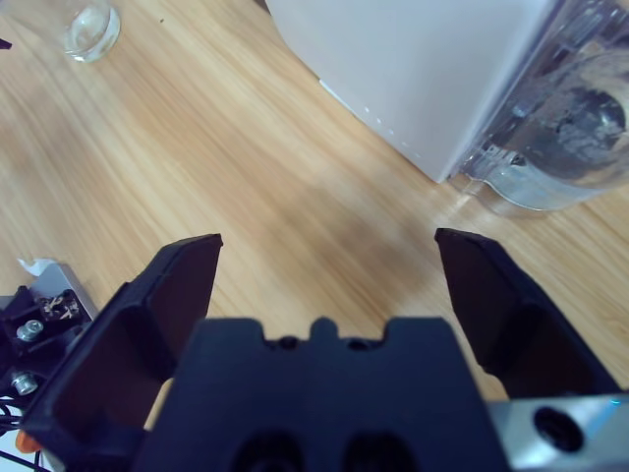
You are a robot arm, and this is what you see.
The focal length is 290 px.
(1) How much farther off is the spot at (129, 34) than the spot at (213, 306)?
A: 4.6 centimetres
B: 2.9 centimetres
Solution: A
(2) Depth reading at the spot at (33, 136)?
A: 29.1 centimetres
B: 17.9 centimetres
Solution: A
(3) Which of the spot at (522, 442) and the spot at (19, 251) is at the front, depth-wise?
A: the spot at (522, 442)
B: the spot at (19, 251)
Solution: A
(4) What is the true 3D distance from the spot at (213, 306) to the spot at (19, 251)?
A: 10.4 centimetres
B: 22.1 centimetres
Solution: B
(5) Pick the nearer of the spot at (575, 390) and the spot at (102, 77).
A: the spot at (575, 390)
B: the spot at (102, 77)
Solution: A
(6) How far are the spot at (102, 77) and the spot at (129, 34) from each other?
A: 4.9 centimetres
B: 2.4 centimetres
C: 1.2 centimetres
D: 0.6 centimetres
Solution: A
